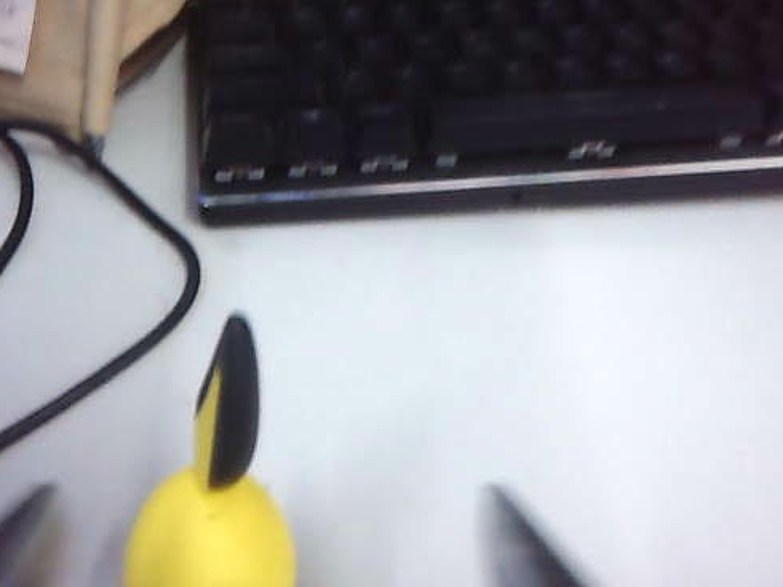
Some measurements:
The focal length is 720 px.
Looking through the camera, the keyboard @ column 516, row 59 is about 25.4 cm away.
The remaining forward travel before the fingers are even with the yellow doll @ column 216, row 523 is 1.4 cm.
The horizontal offset in the image from the tool tip to the yellow doll @ column 216, row 523 is 1.1 cm to the left.
In this image, the keyboard @ column 516, row 59 sits on the gripper's right.
